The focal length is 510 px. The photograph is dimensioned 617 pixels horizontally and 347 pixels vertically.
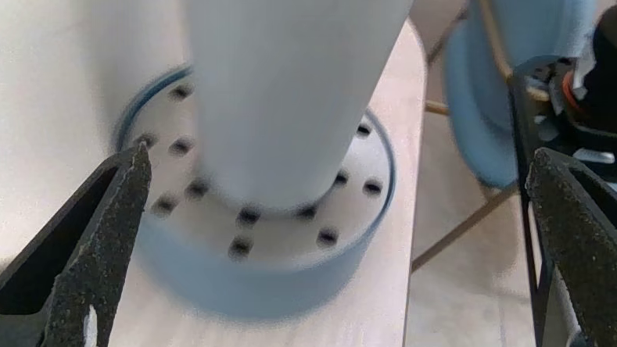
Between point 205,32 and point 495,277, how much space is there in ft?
3.687

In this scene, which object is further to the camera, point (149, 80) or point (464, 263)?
point (464, 263)

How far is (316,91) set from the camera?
0.169 meters

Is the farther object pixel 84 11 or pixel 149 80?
pixel 149 80

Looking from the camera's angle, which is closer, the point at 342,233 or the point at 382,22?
the point at 382,22

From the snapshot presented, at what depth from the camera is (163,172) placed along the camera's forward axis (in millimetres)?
217

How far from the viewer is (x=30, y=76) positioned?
0.176 meters

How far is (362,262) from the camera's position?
26.7 cm

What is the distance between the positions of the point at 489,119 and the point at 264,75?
0.837 metres

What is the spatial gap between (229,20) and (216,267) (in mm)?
98

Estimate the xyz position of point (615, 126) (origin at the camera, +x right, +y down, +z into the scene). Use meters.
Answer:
(0.239, -0.037, 0.404)

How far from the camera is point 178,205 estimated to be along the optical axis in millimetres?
209

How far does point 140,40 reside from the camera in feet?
0.739

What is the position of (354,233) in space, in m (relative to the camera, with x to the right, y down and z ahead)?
(0.019, 0.024, 0.209)

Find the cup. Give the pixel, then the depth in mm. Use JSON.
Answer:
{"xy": [292, 52], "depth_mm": 156}

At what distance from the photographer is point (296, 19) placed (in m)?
0.147

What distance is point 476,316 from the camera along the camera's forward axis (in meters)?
1.083

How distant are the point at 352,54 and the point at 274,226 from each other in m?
0.080
